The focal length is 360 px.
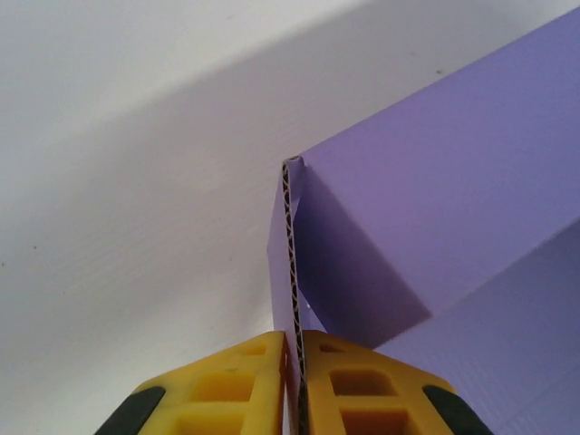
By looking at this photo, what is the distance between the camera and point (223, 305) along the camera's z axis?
17.8cm

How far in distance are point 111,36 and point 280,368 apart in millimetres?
208

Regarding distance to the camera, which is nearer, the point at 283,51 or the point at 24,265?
the point at 24,265

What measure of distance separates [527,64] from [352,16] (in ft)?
0.48

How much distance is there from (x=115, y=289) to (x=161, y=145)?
0.255 ft

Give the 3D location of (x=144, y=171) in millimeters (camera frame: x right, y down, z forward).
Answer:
(-75, -24, 186)

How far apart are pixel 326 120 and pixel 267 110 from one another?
0.112 ft

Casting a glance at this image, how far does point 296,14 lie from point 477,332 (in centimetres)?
21.0

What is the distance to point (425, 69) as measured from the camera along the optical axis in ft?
0.71

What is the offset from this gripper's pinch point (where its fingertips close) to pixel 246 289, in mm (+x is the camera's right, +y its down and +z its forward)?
(-22, 2, 88)

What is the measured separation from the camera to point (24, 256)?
0.17 m

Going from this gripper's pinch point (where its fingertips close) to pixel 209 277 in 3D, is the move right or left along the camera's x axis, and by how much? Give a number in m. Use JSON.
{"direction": "left", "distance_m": 0.041}

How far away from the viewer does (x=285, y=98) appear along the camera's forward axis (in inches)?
8.01

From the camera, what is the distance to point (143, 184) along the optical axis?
0.18 metres

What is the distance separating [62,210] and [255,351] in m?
0.15

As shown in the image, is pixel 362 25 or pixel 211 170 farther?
pixel 362 25

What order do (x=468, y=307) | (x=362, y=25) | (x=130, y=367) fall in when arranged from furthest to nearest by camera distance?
(x=362, y=25) > (x=468, y=307) > (x=130, y=367)

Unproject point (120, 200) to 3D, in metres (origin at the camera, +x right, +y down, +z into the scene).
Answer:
(-0.086, -0.009, 0.182)

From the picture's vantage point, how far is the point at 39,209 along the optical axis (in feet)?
0.58

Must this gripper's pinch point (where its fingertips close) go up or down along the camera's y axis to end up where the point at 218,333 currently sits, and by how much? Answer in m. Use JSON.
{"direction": "down", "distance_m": 0.023}

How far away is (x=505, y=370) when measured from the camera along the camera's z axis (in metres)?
0.18

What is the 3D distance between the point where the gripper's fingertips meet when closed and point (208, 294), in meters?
0.10

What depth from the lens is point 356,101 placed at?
0.683 ft

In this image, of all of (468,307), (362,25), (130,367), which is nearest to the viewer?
(130,367)

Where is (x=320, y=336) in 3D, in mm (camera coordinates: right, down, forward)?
(8, 28, 85)

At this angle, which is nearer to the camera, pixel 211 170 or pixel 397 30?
pixel 211 170

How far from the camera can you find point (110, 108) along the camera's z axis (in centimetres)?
19.1
